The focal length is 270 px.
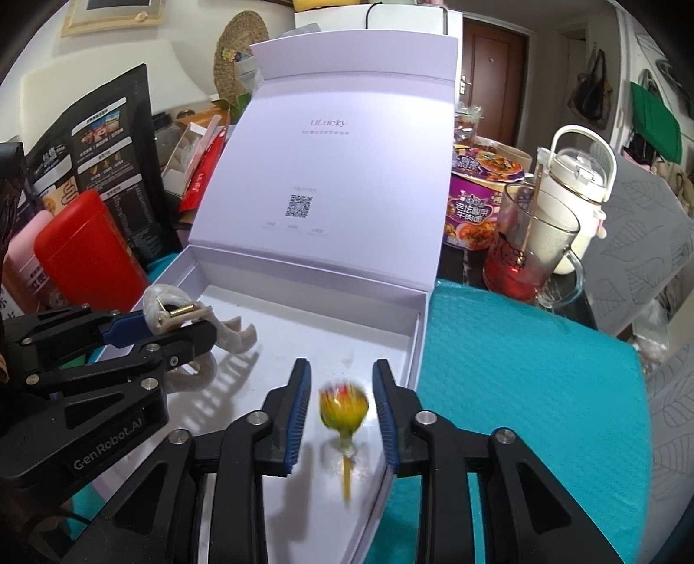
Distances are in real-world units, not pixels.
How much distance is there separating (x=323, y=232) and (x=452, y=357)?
14.1 centimetres

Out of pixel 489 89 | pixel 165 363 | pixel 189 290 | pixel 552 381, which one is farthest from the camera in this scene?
pixel 489 89

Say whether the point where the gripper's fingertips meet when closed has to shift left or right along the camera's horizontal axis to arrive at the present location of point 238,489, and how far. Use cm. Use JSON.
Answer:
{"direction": "left", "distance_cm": 2.5}

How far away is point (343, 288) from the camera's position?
197mm

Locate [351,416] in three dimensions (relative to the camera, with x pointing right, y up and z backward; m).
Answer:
(0.005, -0.057, -0.119)

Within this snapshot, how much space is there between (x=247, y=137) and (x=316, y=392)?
246 millimetres

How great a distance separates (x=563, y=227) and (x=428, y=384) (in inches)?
7.84

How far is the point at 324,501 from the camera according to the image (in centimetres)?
13.3

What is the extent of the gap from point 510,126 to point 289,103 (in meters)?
3.711

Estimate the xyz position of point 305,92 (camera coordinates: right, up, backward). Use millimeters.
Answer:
(-38, 214, -219)

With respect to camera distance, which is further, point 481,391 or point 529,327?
point 529,327

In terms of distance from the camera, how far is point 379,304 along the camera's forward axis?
0.642 feet

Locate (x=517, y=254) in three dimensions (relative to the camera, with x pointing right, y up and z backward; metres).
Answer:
(0.161, 0.038, -0.205)

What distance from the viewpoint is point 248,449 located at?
61mm

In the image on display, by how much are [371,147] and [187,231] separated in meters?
0.231

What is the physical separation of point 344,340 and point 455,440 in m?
0.154

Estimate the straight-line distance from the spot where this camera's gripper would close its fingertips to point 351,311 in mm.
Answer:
87

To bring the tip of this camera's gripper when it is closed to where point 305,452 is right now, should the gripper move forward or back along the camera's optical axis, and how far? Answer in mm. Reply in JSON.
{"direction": "forward", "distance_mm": 27}

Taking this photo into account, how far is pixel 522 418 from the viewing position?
156 mm

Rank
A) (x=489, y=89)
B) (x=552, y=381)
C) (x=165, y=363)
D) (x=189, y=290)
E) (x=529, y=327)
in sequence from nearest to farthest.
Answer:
(x=165, y=363), (x=552, y=381), (x=529, y=327), (x=189, y=290), (x=489, y=89)

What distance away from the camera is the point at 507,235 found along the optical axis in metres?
0.207

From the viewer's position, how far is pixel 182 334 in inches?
4.70

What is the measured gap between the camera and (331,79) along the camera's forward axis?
0.215 metres

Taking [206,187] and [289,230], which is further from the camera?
[206,187]

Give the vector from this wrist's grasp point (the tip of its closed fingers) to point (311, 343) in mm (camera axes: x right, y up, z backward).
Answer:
(-25, -2, -84)

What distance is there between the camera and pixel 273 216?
0.204 meters
